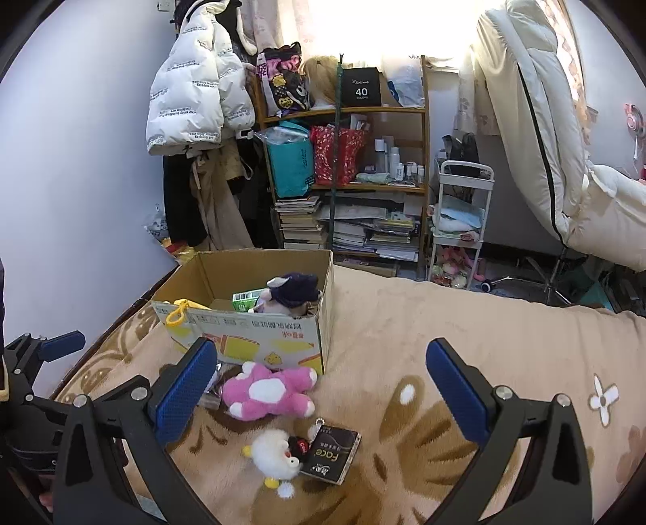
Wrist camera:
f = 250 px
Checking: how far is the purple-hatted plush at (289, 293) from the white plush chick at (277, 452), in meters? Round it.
0.17 meters

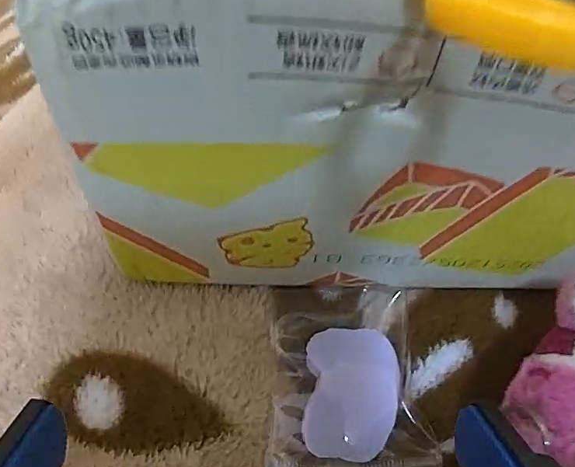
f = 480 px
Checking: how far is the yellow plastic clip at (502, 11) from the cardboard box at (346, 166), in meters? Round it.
0.07 meters

